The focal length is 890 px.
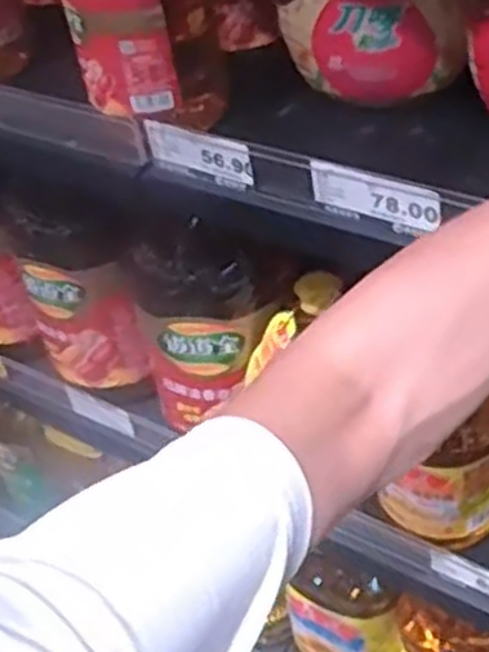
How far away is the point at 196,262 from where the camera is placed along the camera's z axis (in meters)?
0.778

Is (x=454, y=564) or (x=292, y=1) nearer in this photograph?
(x=292, y=1)

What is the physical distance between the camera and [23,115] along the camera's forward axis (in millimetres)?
712

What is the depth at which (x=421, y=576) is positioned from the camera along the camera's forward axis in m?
0.777

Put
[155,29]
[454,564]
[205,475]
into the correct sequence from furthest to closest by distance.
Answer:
[454,564]
[155,29]
[205,475]

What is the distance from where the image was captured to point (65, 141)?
2.292 ft

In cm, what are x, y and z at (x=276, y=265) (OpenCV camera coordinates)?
(2.8, -5.3, 75.3)

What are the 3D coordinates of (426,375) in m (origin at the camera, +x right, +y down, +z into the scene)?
(0.079, 0.021, 0.386)

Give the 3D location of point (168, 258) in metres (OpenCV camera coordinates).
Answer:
(-0.066, -0.060, 0.779)

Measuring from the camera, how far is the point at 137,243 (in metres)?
0.775

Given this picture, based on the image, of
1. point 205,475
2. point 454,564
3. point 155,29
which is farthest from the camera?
point 454,564

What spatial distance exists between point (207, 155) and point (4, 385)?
52.8 centimetres

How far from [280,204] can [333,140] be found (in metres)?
0.093

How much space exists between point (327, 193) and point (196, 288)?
8.88 inches

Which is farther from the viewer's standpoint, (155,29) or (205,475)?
(155,29)

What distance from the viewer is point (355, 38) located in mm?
619

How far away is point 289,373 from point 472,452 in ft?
1.293

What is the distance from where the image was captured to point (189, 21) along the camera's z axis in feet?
2.013

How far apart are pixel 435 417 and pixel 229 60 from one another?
39.8cm

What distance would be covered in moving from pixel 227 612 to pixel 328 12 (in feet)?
1.446

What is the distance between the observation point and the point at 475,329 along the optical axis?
15.50 inches

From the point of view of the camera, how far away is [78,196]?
2.622 feet
